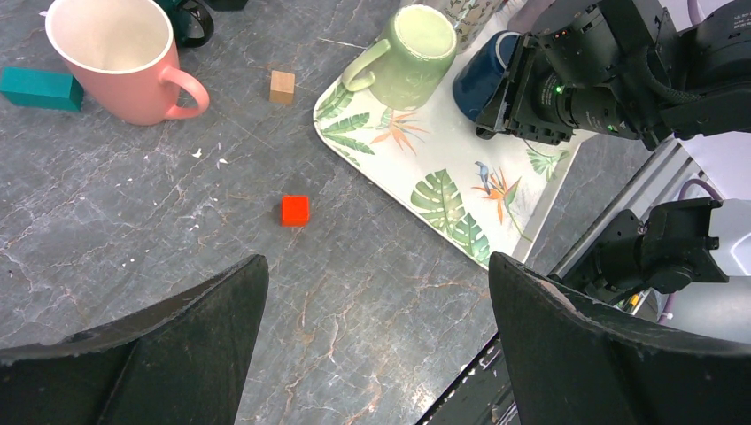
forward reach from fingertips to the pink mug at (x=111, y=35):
248 mm
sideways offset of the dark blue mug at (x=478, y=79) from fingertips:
Right 119 mm
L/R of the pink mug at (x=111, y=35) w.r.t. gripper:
Left
